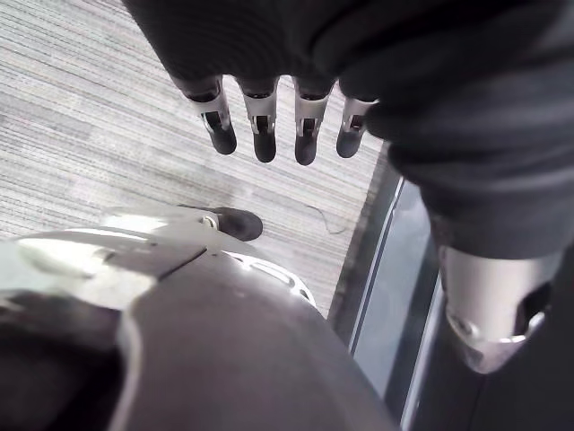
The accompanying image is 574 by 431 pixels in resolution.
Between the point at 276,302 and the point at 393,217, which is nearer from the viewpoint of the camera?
the point at 276,302

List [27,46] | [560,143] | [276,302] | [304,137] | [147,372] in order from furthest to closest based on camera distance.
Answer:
1. [27,46]
2. [304,137]
3. [276,302]
4. [147,372]
5. [560,143]

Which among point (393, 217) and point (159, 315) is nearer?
point (159, 315)

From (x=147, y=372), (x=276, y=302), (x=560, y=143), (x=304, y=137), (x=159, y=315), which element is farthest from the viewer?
(x=304, y=137)

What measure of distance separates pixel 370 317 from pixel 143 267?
46.5 centimetres

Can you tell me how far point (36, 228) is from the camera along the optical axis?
480 millimetres

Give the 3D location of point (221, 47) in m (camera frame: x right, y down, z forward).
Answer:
(-0.022, -0.051, 0.079)

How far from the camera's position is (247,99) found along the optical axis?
0.460ft

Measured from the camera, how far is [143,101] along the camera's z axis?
514 millimetres

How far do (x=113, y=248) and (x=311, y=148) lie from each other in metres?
0.125

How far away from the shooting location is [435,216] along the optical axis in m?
0.072

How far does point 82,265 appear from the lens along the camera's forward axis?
106 millimetres

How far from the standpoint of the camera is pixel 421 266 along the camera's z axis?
21.03 inches

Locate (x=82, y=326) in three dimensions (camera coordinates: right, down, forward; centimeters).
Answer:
(-6.1, 2.9, 7.8)

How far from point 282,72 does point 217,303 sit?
0.088 m

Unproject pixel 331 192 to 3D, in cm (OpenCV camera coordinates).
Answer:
(8.1, -7.1, 62.3)

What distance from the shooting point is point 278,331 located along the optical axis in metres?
0.106

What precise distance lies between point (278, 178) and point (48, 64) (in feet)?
1.481

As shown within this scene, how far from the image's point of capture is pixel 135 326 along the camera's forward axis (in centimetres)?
8.5

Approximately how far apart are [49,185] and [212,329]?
22.59 inches

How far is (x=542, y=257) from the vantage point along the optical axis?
6.4cm

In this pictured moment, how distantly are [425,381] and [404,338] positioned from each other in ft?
0.319
